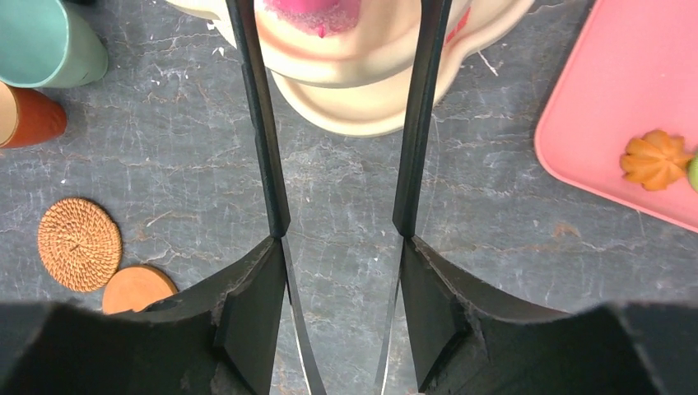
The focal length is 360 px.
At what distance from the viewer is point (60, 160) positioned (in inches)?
14.50

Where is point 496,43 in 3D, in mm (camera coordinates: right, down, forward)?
(118, -123, 279)

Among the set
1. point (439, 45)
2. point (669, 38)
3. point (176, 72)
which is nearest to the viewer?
point (439, 45)

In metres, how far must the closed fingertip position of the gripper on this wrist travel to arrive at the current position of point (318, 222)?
0.171

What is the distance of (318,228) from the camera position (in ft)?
1.047

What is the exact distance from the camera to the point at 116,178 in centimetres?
35.7

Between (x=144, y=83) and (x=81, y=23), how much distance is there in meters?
0.064

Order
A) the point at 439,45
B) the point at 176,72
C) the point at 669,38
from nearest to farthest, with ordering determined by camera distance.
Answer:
the point at 439,45 → the point at 669,38 → the point at 176,72

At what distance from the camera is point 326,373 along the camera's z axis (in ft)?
1.075

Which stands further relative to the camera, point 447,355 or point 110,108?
point 110,108

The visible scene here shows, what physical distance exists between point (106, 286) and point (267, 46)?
0.321 metres

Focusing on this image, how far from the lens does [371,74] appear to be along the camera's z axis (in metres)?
0.170

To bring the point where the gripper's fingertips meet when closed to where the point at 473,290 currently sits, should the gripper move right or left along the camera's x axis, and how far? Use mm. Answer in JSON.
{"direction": "right", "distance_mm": 32}

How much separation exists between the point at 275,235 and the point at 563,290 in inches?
10.14

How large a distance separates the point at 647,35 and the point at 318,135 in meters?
0.258

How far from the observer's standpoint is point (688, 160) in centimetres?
25.3

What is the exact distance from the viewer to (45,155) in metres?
0.372

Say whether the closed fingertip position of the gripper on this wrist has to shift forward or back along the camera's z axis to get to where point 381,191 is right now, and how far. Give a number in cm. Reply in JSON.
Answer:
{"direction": "forward", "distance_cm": 15.6}

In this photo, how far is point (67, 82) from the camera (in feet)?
1.017

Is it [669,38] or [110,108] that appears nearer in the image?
[669,38]

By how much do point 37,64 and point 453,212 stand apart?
1.335 ft

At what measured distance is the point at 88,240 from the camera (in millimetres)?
363

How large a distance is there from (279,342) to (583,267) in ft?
0.885

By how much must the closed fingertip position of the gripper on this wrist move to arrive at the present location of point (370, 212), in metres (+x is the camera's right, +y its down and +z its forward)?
(0.022, -0.005, 0.160)

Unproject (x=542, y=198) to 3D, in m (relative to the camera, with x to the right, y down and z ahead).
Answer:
(0.155, 0.000, 0.281)

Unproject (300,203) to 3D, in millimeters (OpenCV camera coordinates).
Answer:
(-42, 4, 321)
